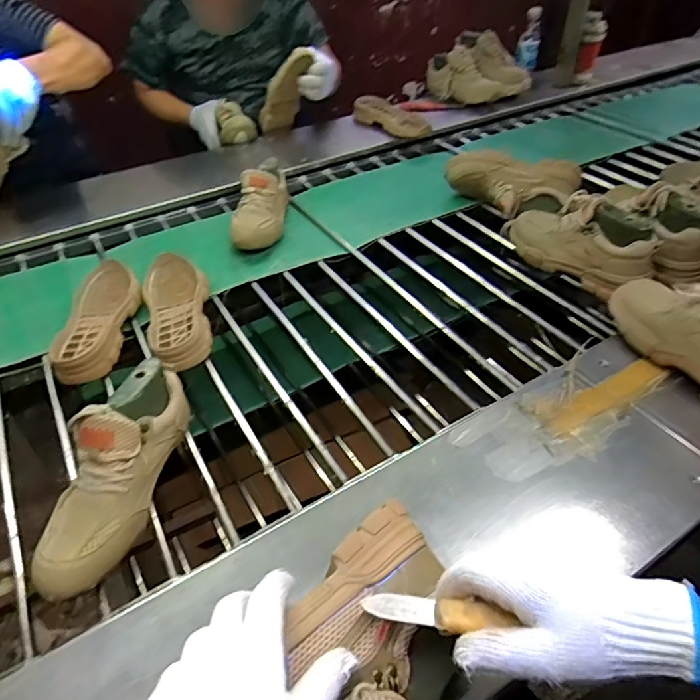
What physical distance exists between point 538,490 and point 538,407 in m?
0.12

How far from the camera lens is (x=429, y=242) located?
1.01 meters

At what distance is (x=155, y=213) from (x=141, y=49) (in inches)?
23.81

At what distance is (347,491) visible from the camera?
548mm

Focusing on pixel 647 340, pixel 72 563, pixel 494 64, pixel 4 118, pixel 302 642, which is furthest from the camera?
pixel 494 64

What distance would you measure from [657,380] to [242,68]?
135.6cm

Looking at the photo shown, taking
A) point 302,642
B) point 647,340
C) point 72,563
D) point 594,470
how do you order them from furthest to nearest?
point 647,340
point 594,470
point 72,563
point 302,642

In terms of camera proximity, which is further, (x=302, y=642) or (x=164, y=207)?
(x=164, y=207)

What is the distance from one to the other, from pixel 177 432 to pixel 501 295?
56.0 cm

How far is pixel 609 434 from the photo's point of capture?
0.62 meters

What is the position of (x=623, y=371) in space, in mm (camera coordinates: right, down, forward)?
(365, 29, 686)

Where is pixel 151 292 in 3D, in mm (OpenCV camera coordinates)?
(-343, -99, 888)

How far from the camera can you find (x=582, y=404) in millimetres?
644

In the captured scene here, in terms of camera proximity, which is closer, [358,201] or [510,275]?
[510,275]

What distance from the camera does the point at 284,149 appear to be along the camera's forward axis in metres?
1.43

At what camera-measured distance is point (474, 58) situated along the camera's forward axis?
1.47m

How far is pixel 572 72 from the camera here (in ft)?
5.12

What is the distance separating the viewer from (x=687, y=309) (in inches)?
25.39

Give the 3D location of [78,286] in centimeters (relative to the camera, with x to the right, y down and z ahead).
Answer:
(-49.0, -11.4, 93.0)

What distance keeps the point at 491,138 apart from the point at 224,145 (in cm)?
73.0

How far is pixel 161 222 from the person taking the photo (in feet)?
3.60

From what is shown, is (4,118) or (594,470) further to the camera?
(4,118)

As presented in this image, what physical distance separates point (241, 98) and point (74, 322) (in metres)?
1.02
